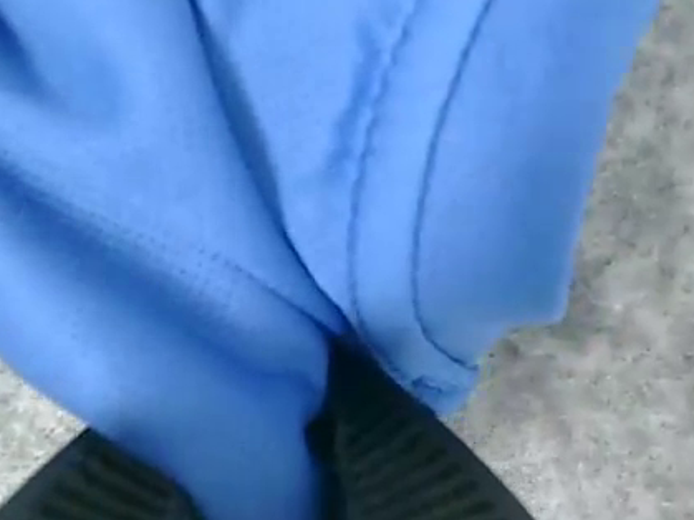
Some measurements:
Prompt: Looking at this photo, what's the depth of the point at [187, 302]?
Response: 103 millimetres

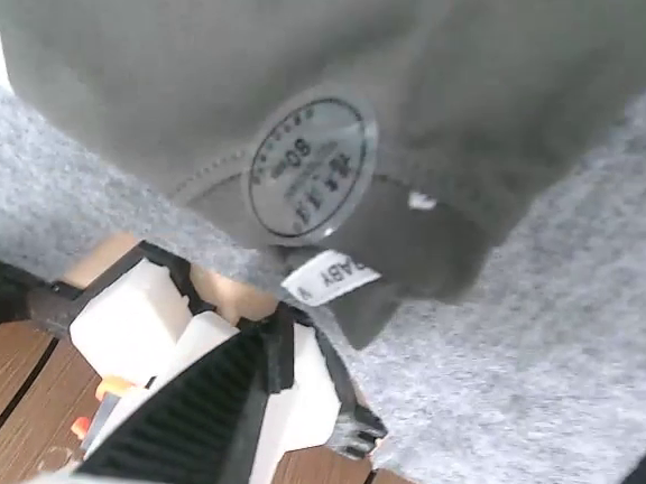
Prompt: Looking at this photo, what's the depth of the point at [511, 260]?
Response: 135 millimetres

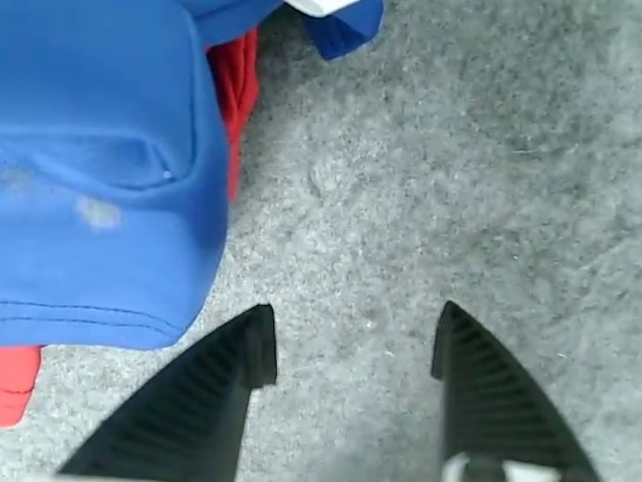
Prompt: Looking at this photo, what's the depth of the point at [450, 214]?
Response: 207 millimetres

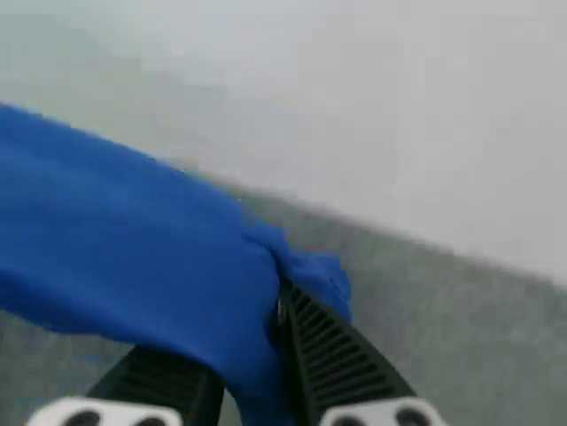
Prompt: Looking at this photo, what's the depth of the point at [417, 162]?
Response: 439 millimetres

